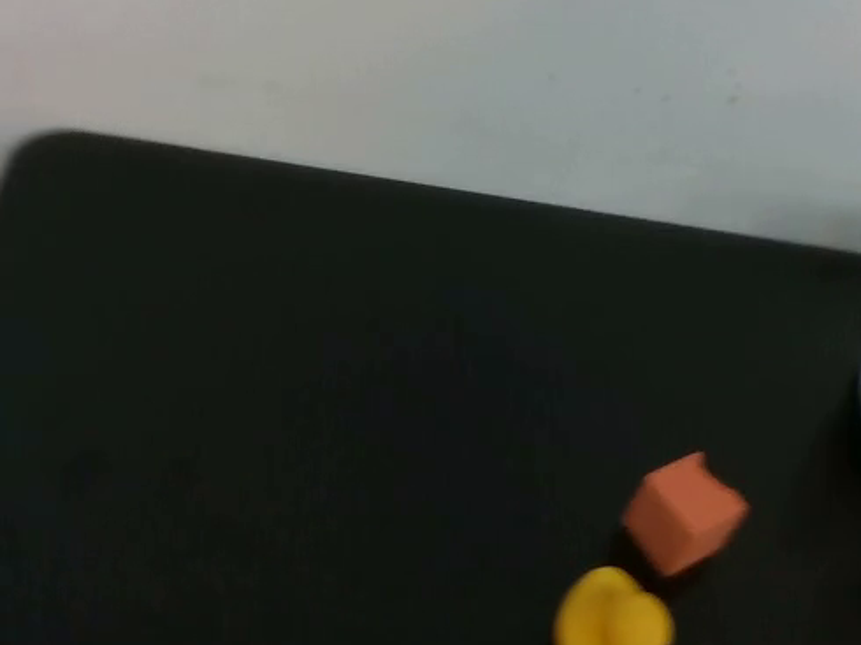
Toward the orange block seen at column 680, row 519, the little yellow duck must move in the image in this vertical direction: up.
For the little yellow duck to be centred across the width of the image, it must move to the left.
